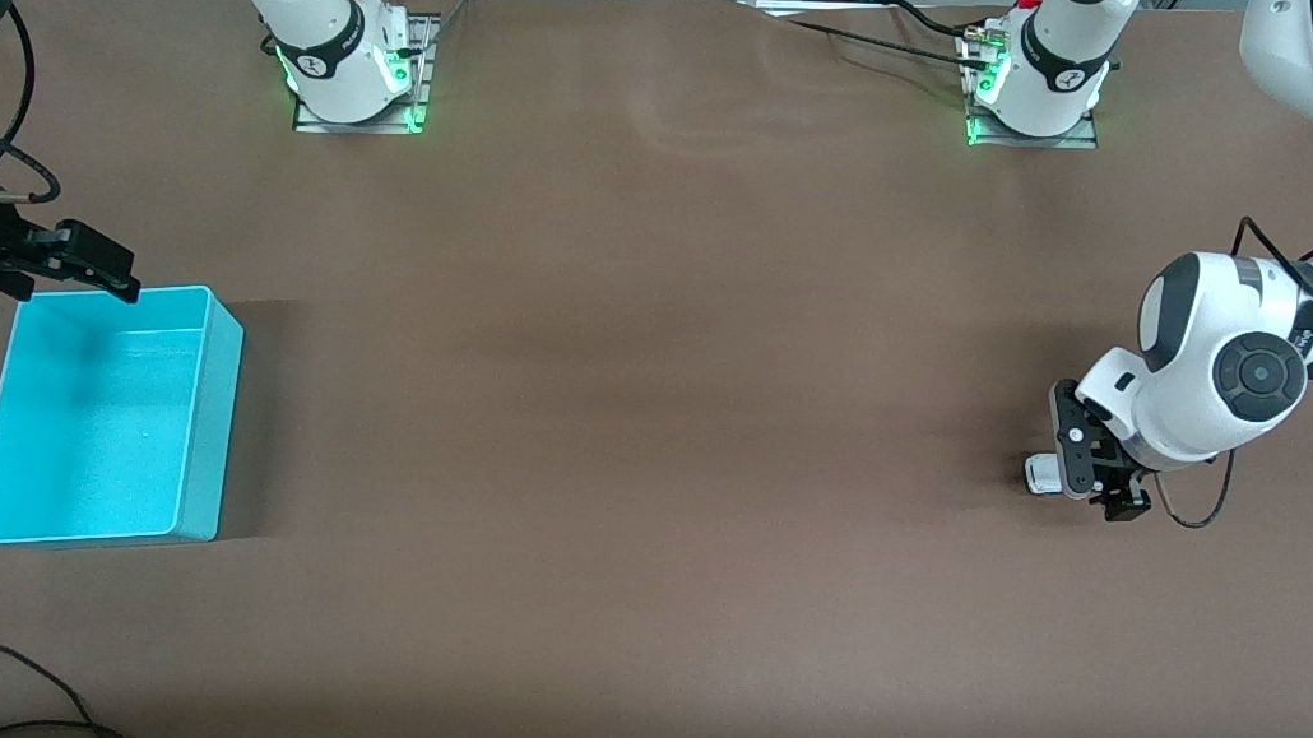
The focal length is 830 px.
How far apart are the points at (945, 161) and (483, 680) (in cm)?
96.2
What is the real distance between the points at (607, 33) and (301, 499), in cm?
82.4
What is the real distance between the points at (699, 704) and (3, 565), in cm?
88.7
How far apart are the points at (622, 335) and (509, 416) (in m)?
0.189
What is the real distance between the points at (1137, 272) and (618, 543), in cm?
81.5
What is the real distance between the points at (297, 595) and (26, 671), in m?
0.330
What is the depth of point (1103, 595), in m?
1.031
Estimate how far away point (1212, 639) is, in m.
1.018
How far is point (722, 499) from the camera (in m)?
1.070
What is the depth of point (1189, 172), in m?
1.222
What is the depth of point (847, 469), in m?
1.085
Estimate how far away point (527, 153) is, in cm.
123.4
